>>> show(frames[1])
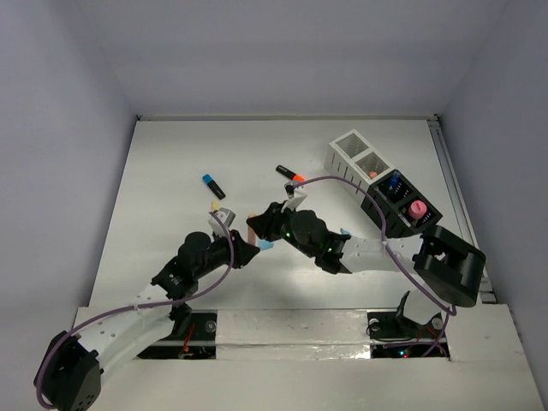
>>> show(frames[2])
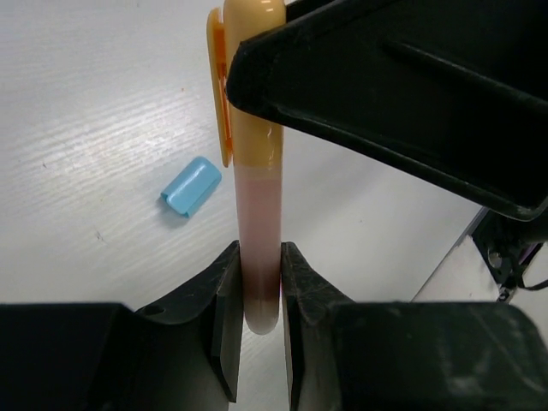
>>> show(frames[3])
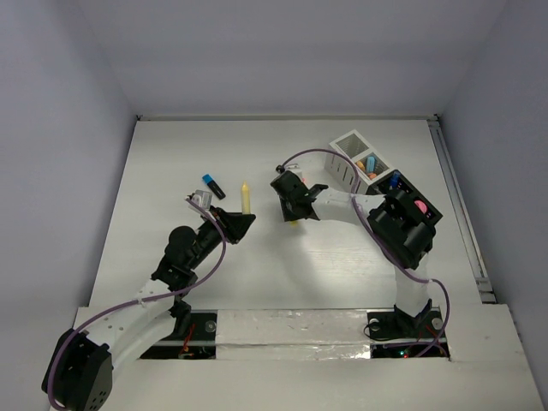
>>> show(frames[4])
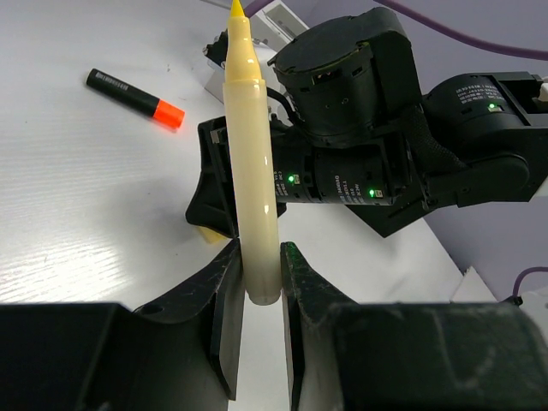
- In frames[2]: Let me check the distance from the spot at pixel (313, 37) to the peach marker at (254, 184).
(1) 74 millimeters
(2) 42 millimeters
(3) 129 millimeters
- 2
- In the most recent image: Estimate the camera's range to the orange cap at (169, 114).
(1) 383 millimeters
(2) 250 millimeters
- 1
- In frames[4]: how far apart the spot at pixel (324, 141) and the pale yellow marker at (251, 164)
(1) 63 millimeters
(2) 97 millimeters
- 2
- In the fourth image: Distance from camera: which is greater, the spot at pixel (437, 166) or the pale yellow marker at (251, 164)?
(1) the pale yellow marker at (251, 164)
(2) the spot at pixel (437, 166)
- 2
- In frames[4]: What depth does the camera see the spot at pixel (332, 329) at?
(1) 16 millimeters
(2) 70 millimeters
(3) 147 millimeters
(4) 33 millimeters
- 4
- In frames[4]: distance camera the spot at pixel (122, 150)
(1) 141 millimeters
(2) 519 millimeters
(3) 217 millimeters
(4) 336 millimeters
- 4
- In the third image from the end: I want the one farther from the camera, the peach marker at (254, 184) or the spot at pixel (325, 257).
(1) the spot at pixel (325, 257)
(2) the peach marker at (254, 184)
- 1
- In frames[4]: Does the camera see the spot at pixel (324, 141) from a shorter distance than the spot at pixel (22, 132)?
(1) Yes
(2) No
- 1
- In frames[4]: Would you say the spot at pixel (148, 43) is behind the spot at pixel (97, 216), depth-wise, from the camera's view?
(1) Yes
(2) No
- 1
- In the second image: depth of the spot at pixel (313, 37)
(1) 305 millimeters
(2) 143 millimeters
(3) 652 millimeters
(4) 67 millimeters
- 4
